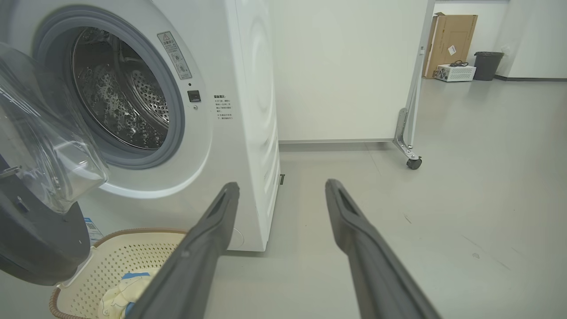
depth at pixel [505, 83] (inches): 89
pixel [315, 91] range from camera (inches): 40
which farther pixel [502, 262] or pixel [518, 48]: pixel [518, 48]
foreground pick, pixel [521, 22] vs pixel [420, 239]: pixel [420, 239]
